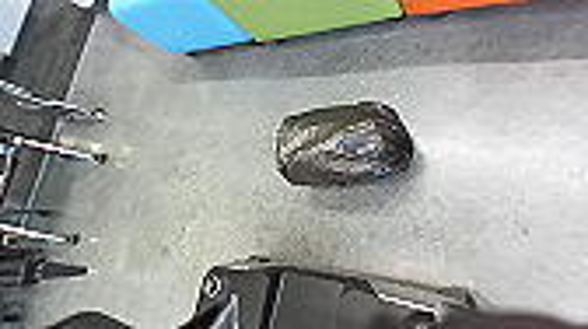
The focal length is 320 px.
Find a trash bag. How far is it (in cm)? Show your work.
Position in the image: (348, 152)
Endpoints: (278, 152), (407, 136)
Span in pixels = sqrt((407 - 278)**2 + (152 - 136)**2) = 130 px
Actual span ~ 33.8 cm
Distance from the camera = focal length * actual span / span in pixels = 320 * 33.8 / 130 = 83.2 cm
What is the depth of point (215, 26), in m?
1.249
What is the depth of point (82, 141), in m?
2.217
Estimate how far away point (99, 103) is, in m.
2.226
